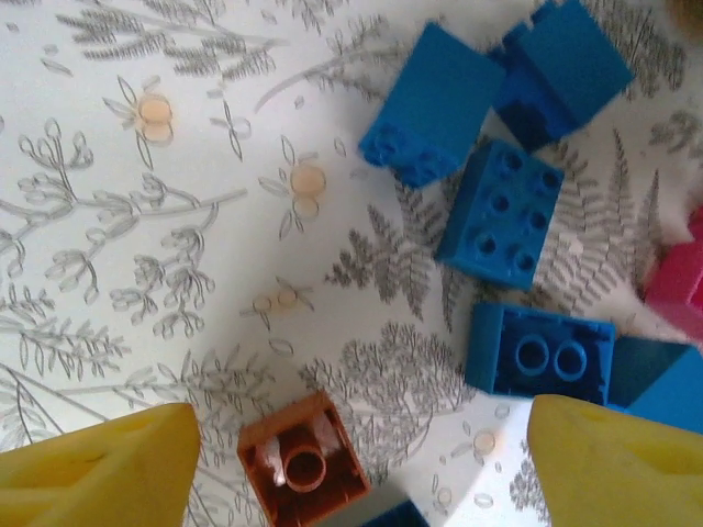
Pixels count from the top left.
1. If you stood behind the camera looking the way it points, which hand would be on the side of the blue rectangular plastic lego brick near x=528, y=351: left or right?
right
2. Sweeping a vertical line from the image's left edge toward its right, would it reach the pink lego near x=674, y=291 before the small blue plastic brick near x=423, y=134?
no
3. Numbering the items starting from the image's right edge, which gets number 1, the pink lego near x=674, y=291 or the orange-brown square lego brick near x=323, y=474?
the pink lego
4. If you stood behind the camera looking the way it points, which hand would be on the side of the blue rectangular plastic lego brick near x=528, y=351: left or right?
right
